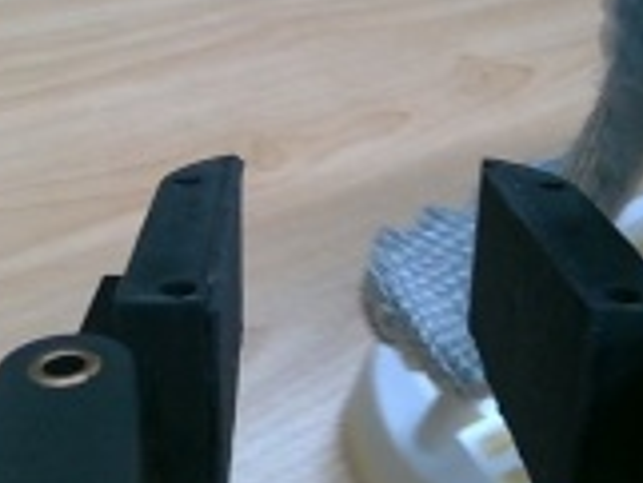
Camera distance of the point at 197,121? Use inches. Leave out the unit.
Answer: 10.8
Is the separation between the point at 257,249 and the camera under 20 in? Write 1 for yes and 0 for no.
Answer: 1
Tell me the distance between the camera and the point at 145,21. Use inches. Leave out the unit.
Answer: 12.0
Distance between the point at 273,273 and the point at 181,21 please
Use inches. Leave out the unit.
Answer: 4.7
Any idea how far the point at 257,249 is from the point at 197,121? Use inches. Leave out the unit.
Answer: 2.2
With the point at 93,225 as zero, what's the depth of the point at 181,21? Use inches. Leave out the unit.
Answer: 2.9
Which one is more in the foreground, the point at 317,33 or the point at 273,273?
Answer: point at 273,273
